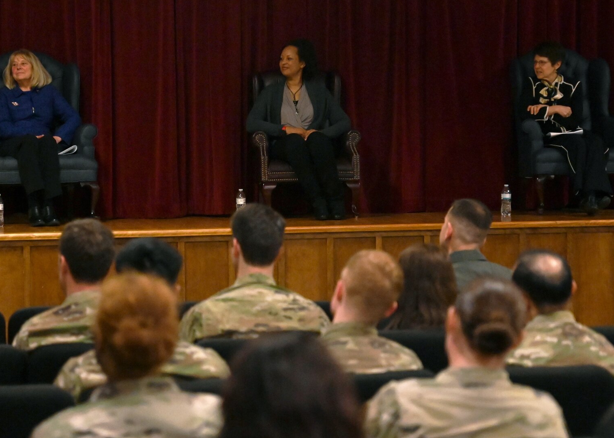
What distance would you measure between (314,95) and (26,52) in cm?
185

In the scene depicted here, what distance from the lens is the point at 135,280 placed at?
4.08m

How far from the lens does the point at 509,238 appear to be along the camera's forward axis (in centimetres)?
1180

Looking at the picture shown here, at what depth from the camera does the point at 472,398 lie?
409cm

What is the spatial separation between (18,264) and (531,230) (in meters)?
2.85

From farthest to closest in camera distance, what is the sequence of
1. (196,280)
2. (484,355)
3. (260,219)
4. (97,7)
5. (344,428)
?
1. (97,7)
2. (196,280)
3. (260,219)
4. (484,355)
5. (344,428)

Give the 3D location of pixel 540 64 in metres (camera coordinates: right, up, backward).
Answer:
(1.49, 0.99, -13.48)

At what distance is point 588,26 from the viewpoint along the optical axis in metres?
14.6

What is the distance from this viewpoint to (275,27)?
1426 cm

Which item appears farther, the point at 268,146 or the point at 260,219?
the point at 268,146

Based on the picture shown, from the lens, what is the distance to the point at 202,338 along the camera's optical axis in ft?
20.5

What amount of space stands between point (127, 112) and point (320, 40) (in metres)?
1.45

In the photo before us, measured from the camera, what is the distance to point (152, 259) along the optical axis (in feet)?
19.7

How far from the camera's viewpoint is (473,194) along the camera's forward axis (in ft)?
48.4

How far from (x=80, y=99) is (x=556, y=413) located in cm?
996

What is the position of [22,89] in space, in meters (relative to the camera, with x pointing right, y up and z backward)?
(-1.74, 0.79, -12.90)

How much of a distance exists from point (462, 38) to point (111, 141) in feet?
8.43

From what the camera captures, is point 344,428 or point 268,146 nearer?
point 344,428

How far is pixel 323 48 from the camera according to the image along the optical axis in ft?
47.1

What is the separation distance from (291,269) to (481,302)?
7272mm

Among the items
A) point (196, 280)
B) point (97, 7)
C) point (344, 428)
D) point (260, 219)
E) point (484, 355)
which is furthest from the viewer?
point (97, 7)

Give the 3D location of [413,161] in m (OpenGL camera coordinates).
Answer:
(0.74, 0.40, -14.64)

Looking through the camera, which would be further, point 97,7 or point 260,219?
point 97,7
